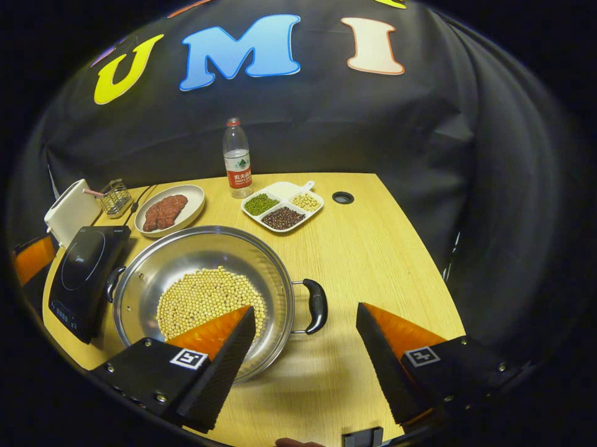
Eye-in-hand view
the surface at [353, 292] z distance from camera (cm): 27.0
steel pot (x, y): [203, 248]
